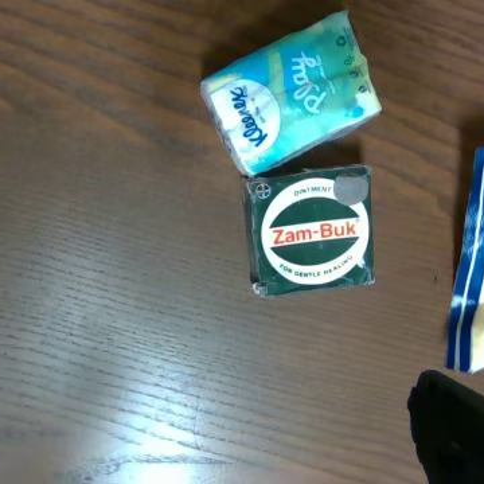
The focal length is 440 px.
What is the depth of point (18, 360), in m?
0.257
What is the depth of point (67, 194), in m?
0.239
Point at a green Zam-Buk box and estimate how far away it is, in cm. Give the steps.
Pixel: (308, 221)
Endpoints: (249, 236), (372, 225)
Apparent size = √((372 - 249)² + (236 - 225)²) = 123 px
Physical size ≈ 6.4 cm
Distance from the camera = focal length × physical size / apparent size = 440 × 6.4 / 123 = 22.9 cm
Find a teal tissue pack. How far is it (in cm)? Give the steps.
Pixel: (291, 98)
Endpoints: (220, 130), (366, 61)
Apparent size = √((366 - 220)² + (130 - 61)²) = 161 px
Physical size ≈ 7.6 cm
Distance from the camera = focal length × physical size / apparent size = 440 × 7.6 / 161 = 20.8 cm
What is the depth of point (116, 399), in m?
0.265
